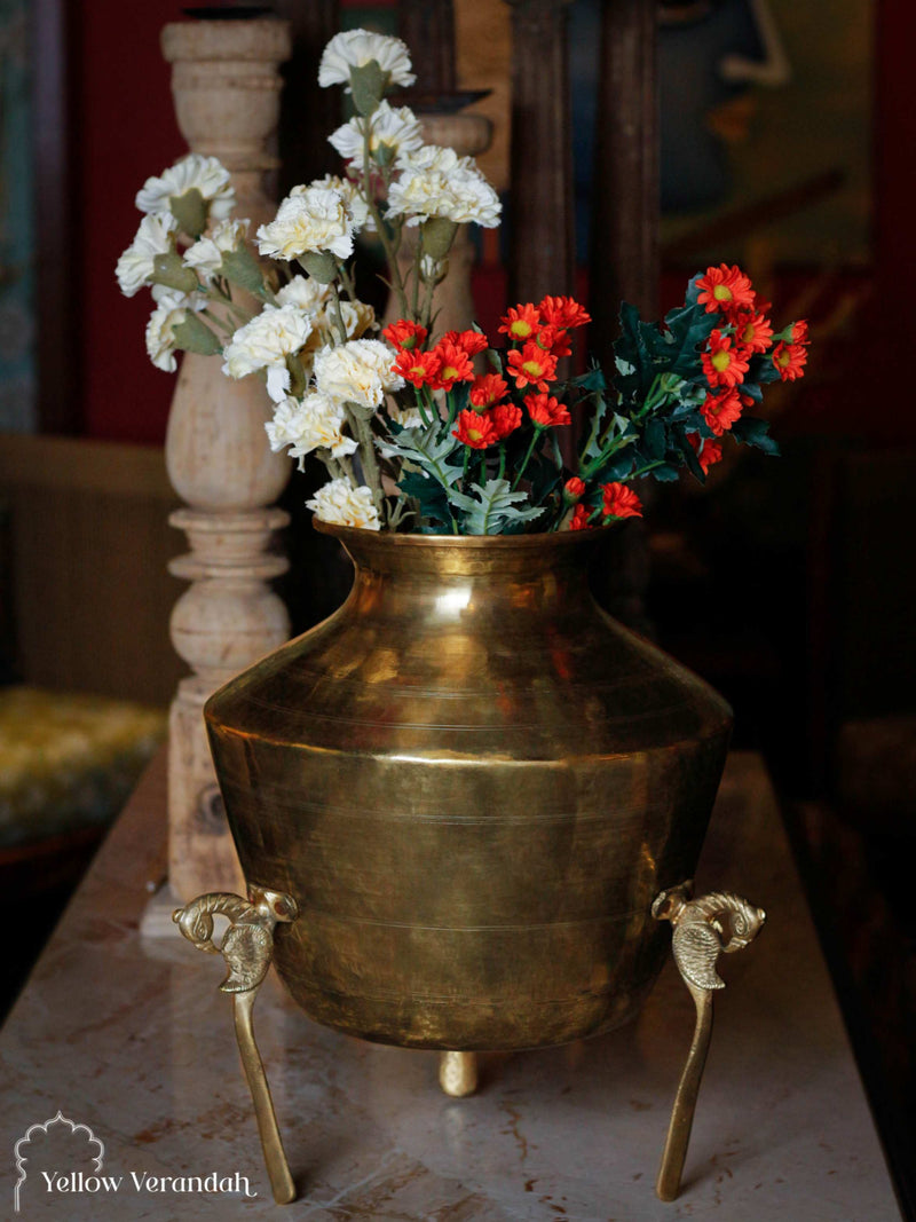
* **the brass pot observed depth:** 108.3cm
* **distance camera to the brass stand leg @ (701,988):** 114.5cm
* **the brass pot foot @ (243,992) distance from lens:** 114.6cm
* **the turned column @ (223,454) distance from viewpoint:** 149.3cm
